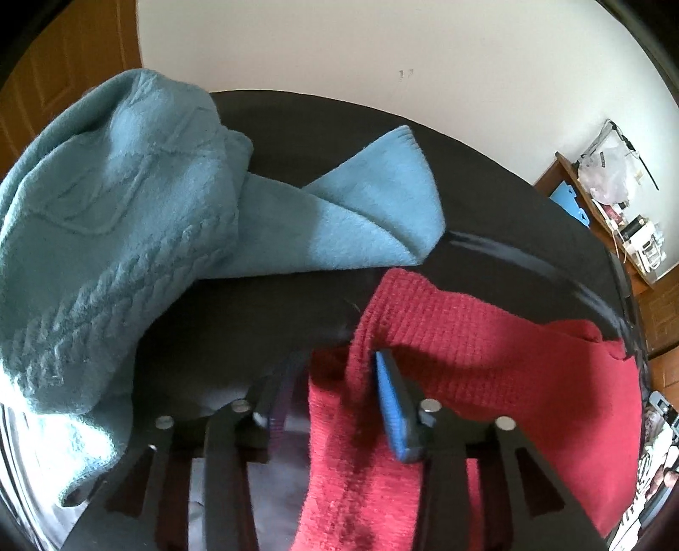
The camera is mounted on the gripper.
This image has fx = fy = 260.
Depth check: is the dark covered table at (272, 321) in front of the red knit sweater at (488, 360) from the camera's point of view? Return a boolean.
False
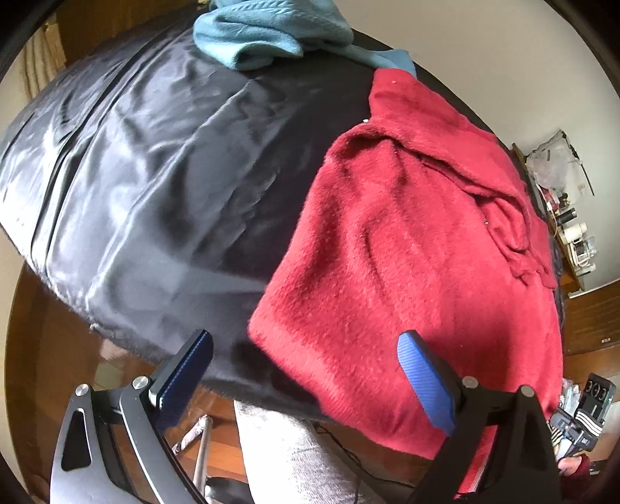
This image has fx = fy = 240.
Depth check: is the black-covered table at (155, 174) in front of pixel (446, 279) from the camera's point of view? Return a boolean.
True
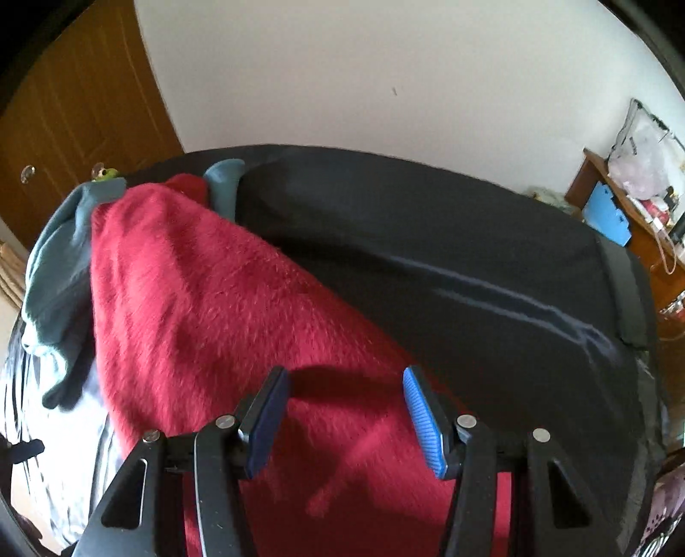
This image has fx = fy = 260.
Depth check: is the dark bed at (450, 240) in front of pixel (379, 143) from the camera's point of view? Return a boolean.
True
